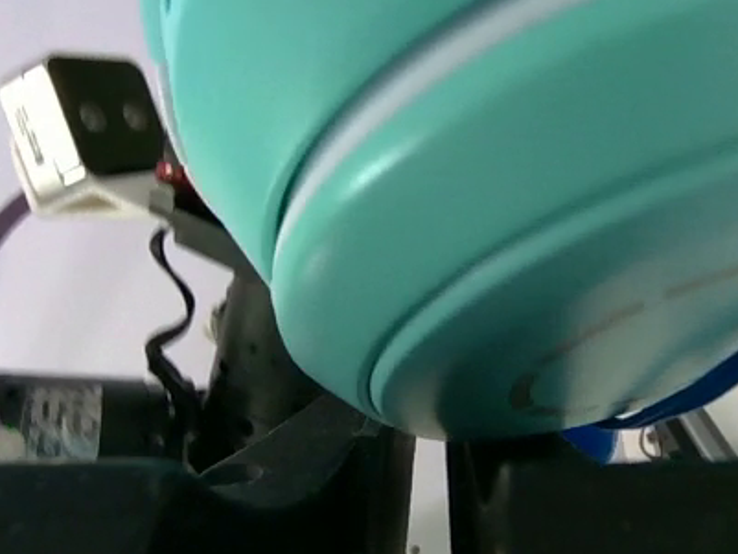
The depth offset of the point at 76,293 relative to the point at 61,153 is 499 mm.
Of the point at 444,96 and the point at 271,315, nearest the camera position is the point at 444,96.
The point at 335,350 lies at roughly 75 mm from the camera.
